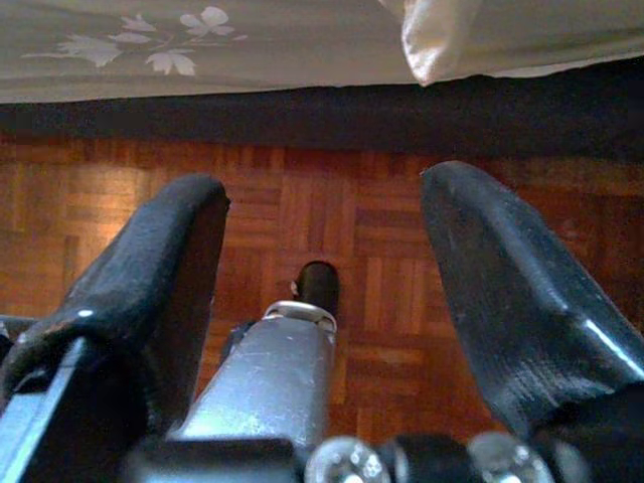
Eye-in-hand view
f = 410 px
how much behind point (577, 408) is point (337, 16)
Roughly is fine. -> It's 24 cm farther away.
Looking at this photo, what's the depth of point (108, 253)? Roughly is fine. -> Approximately 6 cm.
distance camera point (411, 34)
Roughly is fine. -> Roughly 21 cm.
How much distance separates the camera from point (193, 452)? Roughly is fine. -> 5 cm.
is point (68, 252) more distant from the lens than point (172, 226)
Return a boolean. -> true
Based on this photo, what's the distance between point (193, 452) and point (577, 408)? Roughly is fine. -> roughly 5 cm
